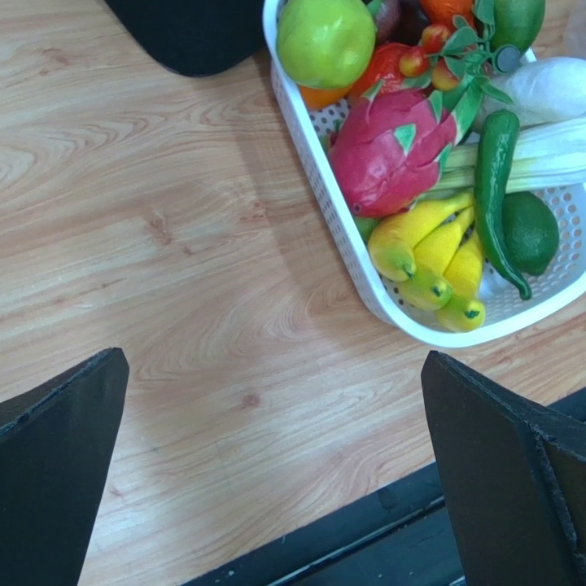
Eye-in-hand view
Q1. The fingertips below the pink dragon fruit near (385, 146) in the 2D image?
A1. Yes.

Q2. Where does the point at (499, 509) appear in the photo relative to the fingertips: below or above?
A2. The point at (499, 509) appears below the fingertips in the photo.

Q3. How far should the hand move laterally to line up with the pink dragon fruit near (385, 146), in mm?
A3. That's 81 millimeters right.

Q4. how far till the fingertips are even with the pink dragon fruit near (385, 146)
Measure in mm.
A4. 265 millimeters forward.

